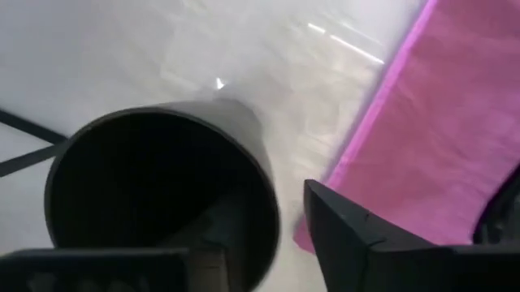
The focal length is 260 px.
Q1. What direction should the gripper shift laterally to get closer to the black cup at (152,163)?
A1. Left.

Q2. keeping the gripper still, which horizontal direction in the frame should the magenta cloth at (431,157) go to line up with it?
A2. Left.

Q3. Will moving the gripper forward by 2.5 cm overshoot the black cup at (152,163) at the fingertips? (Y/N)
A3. N.

